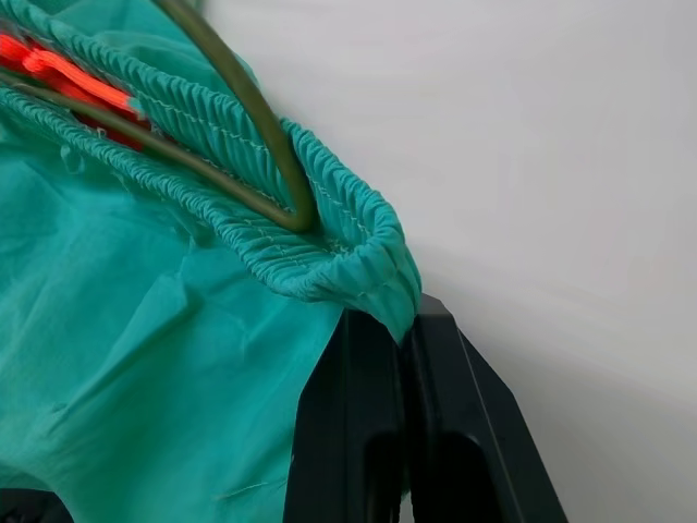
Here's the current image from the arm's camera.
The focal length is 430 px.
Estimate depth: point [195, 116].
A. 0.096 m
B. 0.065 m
A. 0.096 m
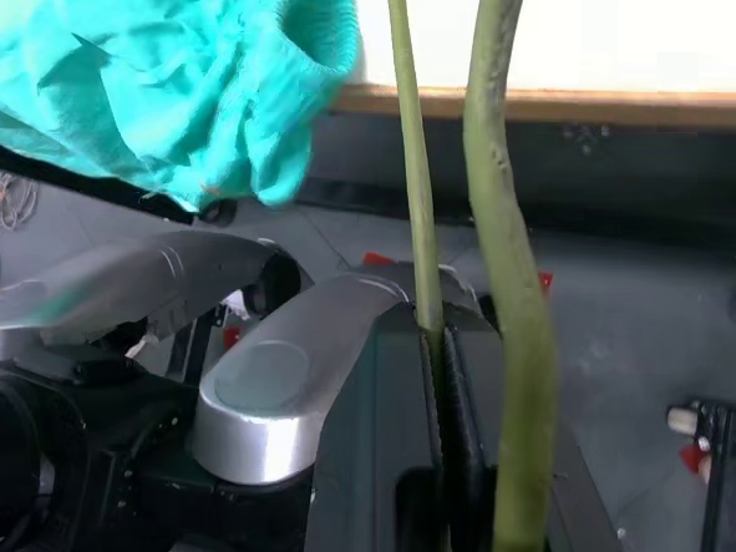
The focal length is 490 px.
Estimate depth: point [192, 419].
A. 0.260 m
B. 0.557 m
A. 0.260 m
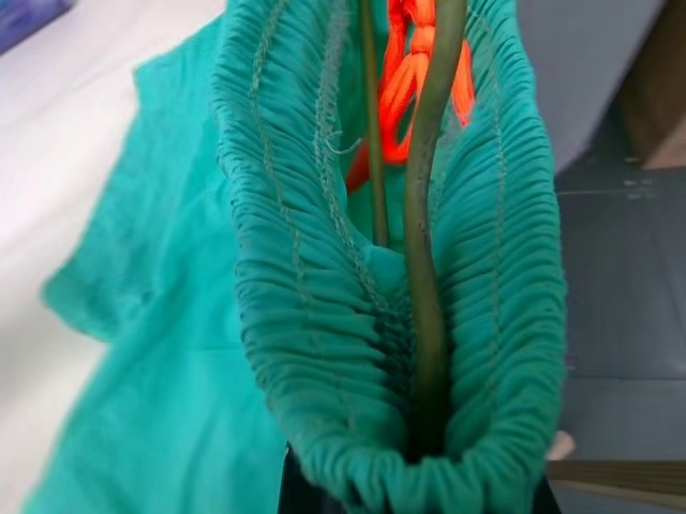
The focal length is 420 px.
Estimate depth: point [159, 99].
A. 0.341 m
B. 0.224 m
A. 0.341 m
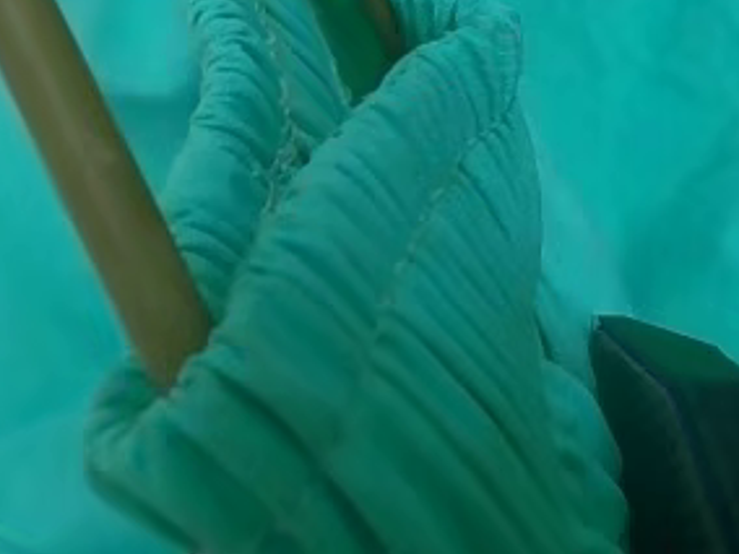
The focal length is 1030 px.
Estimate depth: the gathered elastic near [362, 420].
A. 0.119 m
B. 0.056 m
B. 0.056 m
